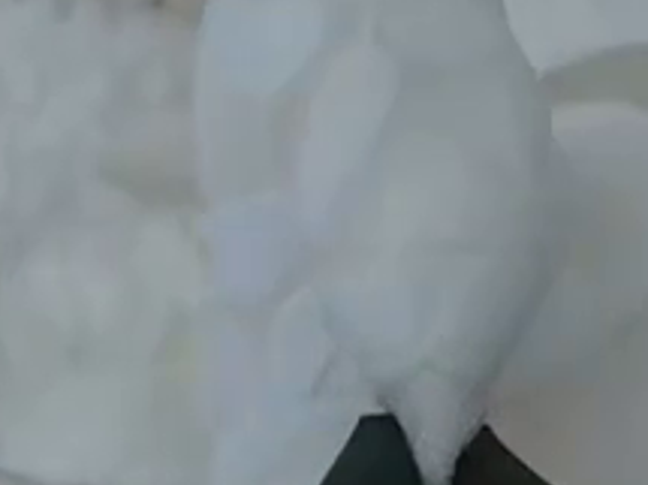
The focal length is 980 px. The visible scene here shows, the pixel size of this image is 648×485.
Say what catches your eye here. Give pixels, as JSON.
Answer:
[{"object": "white cloth", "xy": [405, 372]}]

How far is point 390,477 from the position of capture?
0.088 metres

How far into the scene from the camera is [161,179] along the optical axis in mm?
281

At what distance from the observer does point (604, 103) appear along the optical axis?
271 millimetres

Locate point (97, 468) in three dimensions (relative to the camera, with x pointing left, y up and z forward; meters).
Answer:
(0.066, -0.067, 0.286)

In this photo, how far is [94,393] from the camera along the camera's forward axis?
28.7cm

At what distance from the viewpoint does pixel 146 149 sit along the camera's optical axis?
282mm

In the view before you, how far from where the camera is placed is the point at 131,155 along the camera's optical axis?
28.3cm

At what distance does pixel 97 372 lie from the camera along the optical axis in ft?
0.939

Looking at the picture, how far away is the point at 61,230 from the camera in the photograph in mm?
288
